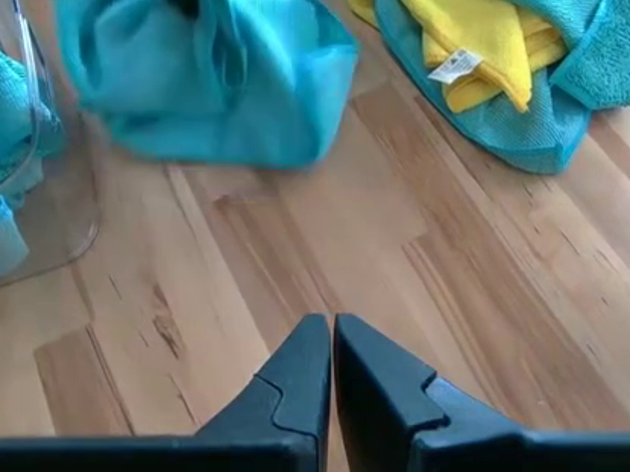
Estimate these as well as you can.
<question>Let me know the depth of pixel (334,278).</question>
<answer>Roughly 314 mm from the viewpoint.</answer>
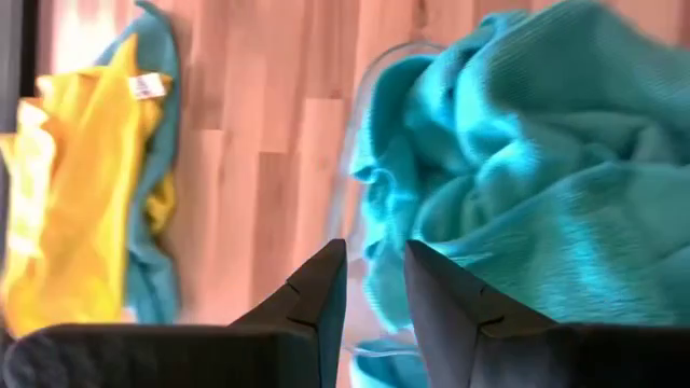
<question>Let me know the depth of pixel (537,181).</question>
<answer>Roughly 157 mm from the viewpoint.</answer>
